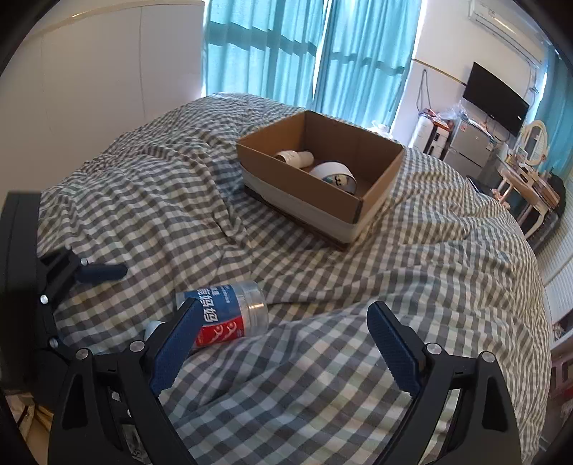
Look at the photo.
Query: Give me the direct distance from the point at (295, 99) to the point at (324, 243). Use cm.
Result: 192.4 cm
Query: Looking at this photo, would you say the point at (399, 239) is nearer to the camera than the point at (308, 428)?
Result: No
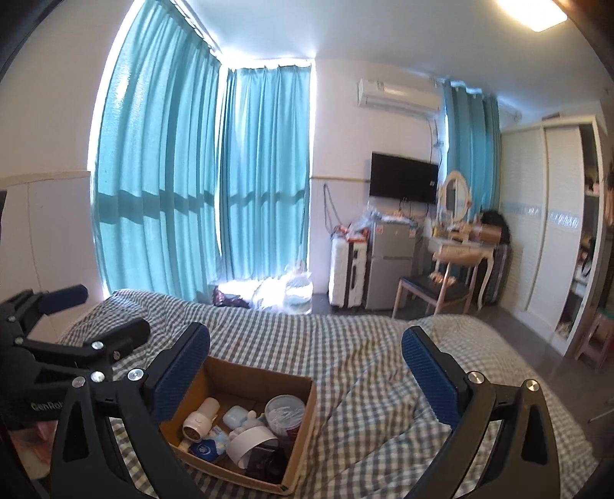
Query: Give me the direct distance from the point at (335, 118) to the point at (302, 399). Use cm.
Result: 234.7 cm
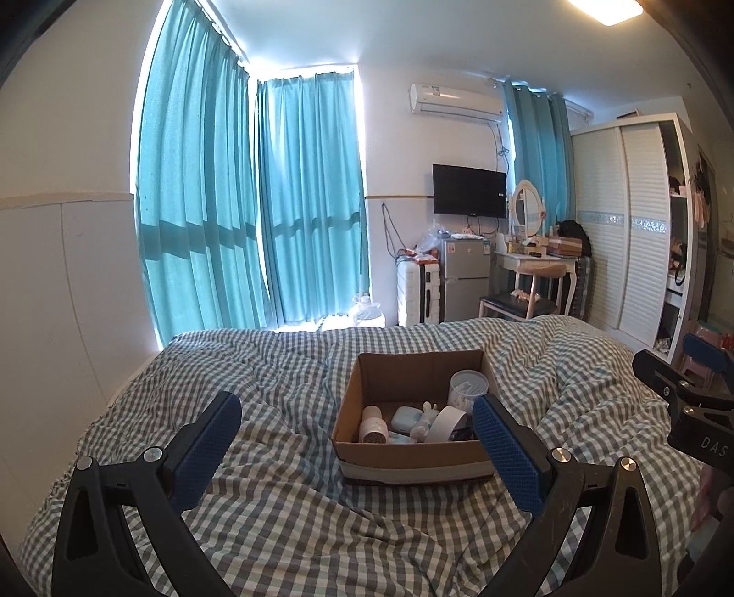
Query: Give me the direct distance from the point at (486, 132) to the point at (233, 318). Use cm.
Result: 267.6 cm
